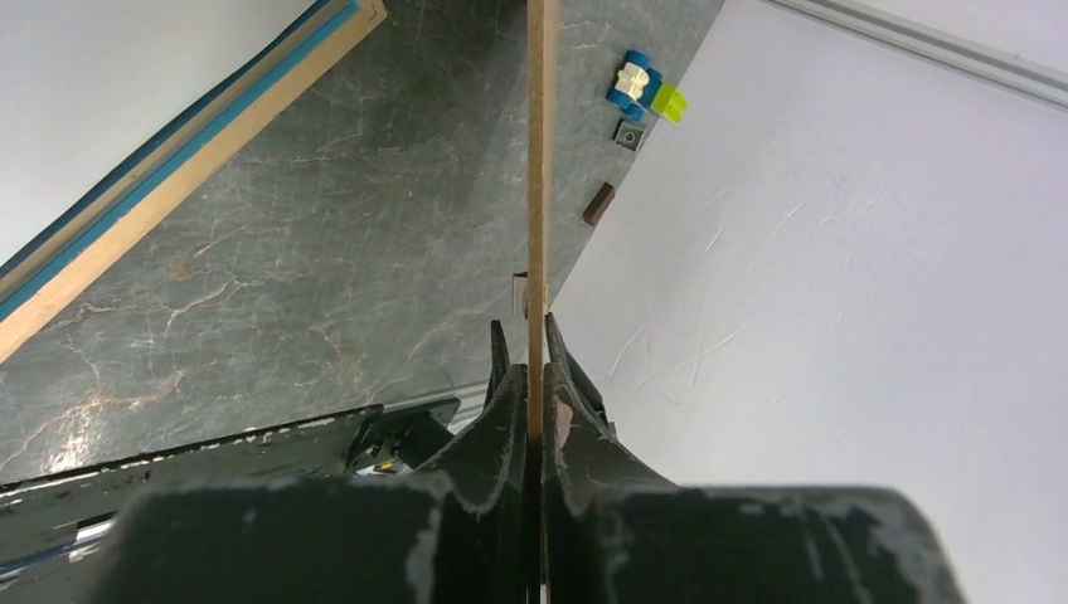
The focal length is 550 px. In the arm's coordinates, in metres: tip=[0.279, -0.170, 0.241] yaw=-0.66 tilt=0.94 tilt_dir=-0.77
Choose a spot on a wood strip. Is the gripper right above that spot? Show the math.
Wood strip: at (95, 261)
Going straight down, the gripper lands at: (96, 87)
Error right in the picture ≈ -0.049 m
Error up in the picture ≈ -0.058 m
Picture right, in the arm's axes = (cos(yaw), sin(yaw)) = (cos(-0.66), sin(-0.66)) = (0.790, -0.613)
Picture up, in the arm's axes = (-sin(yaw), cos(yaw)) = (0.613, 0.790)
Move = error right · picture right + error up · picture up = -0.049 · (0.790, -0.613) + (-0.058) · (0.613, 0.790) = (-0.074, -0.016) m
New position = tip + move = (0.279, -0.170) + (-0.074, -0.016) = (0.205, -0.186) m
Length of the move = √((-0.074)² + (-0.016)²) = 0.076 m
Lined up (within 0.02 m)? 0.076 ≥ 0.02, so no
